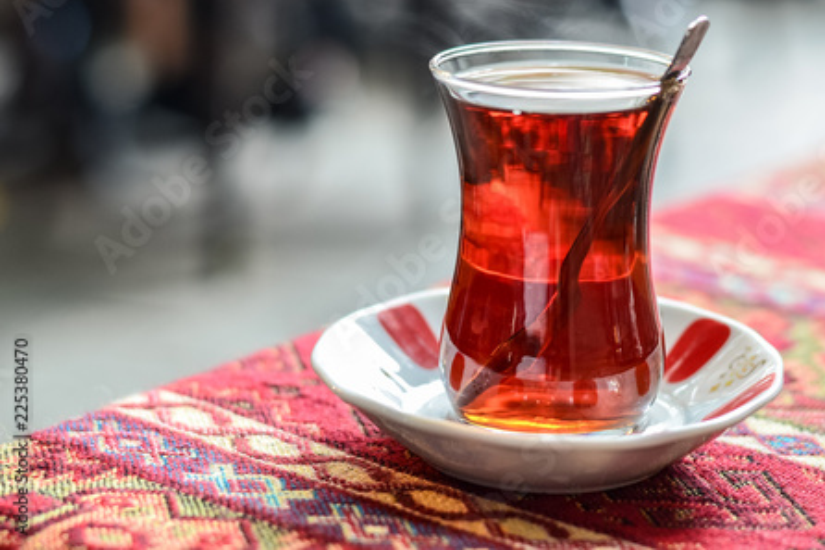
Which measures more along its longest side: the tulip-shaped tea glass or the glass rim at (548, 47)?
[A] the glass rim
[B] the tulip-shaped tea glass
B

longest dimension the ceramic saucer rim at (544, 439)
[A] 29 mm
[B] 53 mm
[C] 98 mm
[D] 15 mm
C

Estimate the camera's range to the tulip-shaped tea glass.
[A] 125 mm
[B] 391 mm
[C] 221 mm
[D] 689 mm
B

